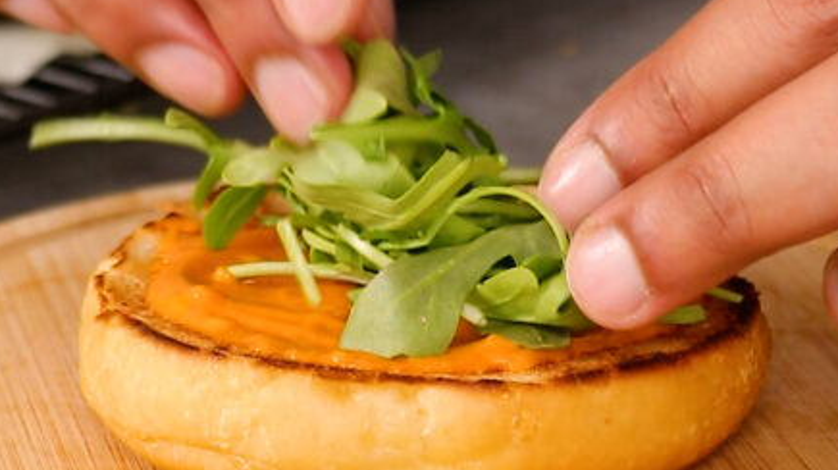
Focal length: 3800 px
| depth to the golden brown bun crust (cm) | 58.0 |
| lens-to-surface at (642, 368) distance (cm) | 58.9 |
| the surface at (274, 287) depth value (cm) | 62.3 |
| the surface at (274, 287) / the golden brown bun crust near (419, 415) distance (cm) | 5.1 |
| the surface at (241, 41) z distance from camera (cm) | 66.1 |
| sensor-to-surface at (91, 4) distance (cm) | 68.5 |
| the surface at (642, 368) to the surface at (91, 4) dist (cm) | 14.5 |
